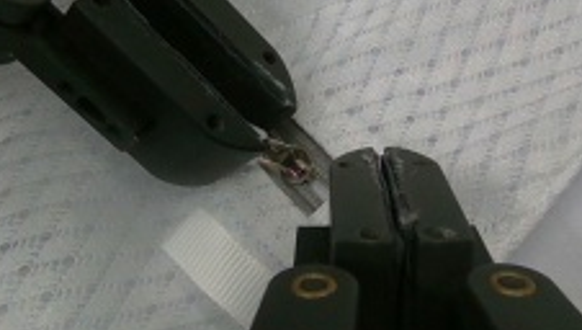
From the lens, the surface at (387, 55) is about 128 mm away.
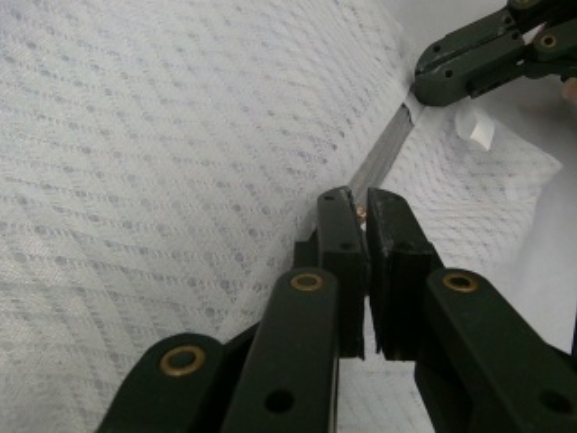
From the lens, the surface at (98, 92) is about 112 mm away.
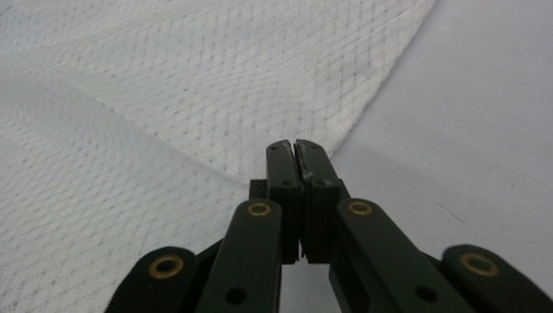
From the lens, the surface at (154, 78) is about 167 mm away.
